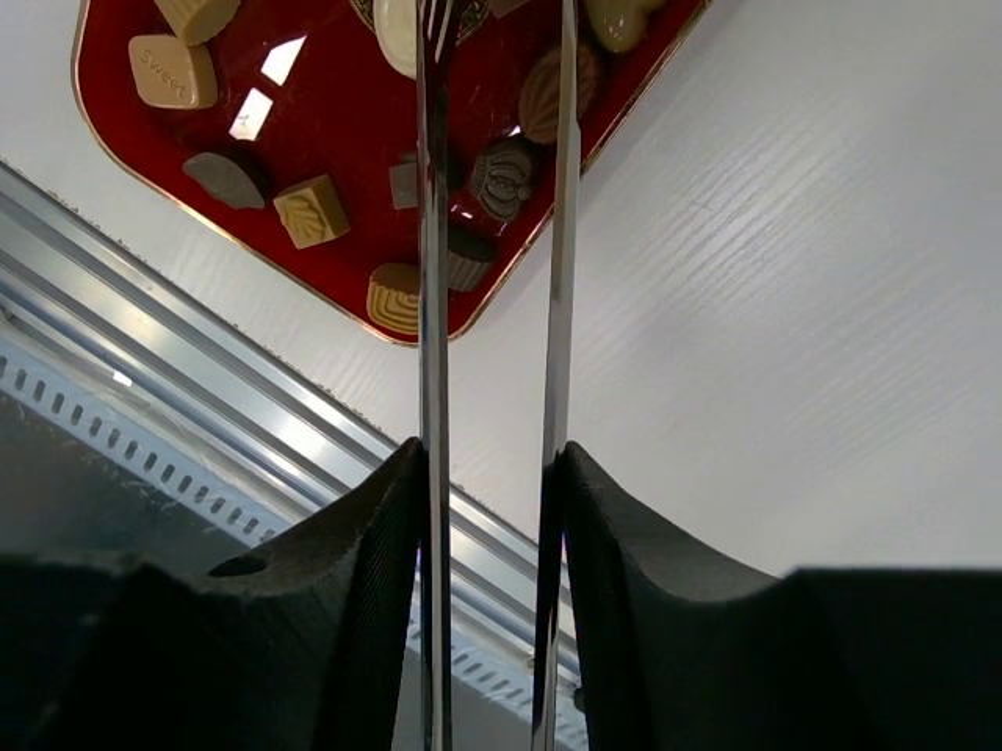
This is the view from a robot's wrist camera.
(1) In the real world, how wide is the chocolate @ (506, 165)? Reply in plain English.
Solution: That'd be about 0.025 metres.
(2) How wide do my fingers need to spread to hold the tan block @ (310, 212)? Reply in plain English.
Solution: Best guess: 0.022 metres.
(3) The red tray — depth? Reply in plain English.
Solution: Looks like 0.221 metres.
